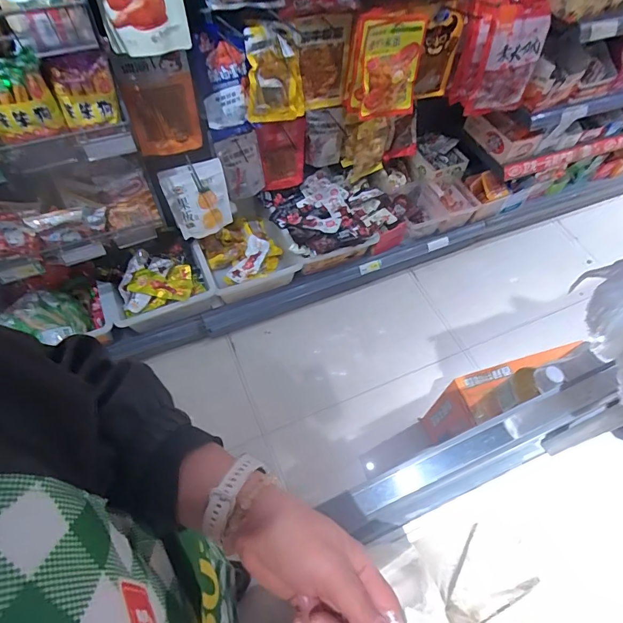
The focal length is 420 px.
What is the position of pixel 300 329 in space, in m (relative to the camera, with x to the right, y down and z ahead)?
(-0.041, 0.068, 1.540)

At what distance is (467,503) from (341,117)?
3.659ft

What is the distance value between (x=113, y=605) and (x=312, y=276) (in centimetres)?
128.0

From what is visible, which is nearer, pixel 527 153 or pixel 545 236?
pixel 527 153

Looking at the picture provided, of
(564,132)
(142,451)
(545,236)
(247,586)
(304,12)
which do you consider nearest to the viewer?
(142,451)

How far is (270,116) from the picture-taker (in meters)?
1.139

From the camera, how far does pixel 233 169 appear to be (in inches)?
50.91

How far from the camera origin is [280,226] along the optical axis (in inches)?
56.45

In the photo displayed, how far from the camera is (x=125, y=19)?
0.814 meters

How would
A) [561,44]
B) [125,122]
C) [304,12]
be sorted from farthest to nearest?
[561,44], [304,12], [125,122]

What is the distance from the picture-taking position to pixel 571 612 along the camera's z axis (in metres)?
0.723

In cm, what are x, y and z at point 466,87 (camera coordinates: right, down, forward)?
(44.6, -64.7, 119.9)

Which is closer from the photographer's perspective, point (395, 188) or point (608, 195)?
point (395, 188)

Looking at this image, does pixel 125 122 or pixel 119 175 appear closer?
pixel 125 122

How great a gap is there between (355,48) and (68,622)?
3.957 ft

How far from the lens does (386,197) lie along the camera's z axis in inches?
57.46

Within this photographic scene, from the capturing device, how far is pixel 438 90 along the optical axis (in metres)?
1.275

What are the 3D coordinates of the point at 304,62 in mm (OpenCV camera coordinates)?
(-17, -645, 1074)

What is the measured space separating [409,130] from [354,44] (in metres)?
0.434

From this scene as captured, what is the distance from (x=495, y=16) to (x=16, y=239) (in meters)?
1.315

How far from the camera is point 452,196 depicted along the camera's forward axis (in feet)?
5.244

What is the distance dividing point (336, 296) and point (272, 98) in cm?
73.1

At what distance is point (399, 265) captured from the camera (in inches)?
62.79
